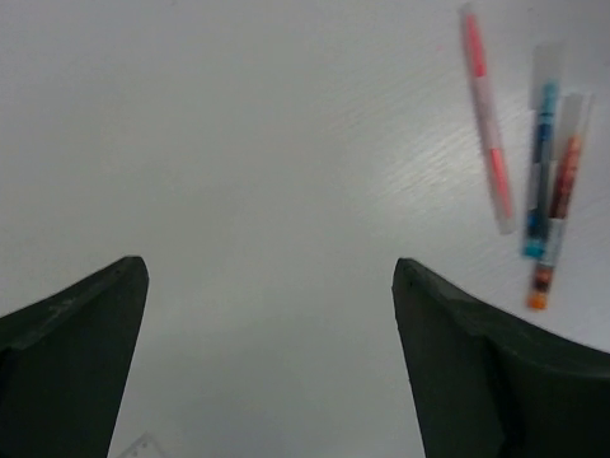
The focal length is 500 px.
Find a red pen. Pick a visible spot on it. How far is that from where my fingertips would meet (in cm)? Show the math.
Where the fingertips would meet: pixel (267, 267), depth ≈ 14.9 cm
Red pen: pixel (474, 46), depth ≈ 32.7 cm
Ahead = object depth − fingertip depth = 32.7 − 14.9 = 17.8 cm
Right of the fingertips ≈ 13.0 cm
Down from the fingertips ≈ -12.7 cm
Distance = √(ahead² + right² + down²) = √(17.8² + 13.0² + (-12.7)²) = 25.4 cm
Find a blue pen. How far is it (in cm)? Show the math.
Pixel: (550, 54)
Opposite edges: (537, 257), (549, 45)
Apparent span = √((549 − 537)² + (257 − 45)²) = 212 px
Physical span ≈ 13.8 cm
Depth = focal length × physical span / apparent span = 500 × 13.8 / 212 = 32.5 cm
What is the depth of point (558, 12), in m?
0.322
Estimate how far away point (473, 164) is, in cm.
32.2
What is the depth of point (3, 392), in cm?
7.5
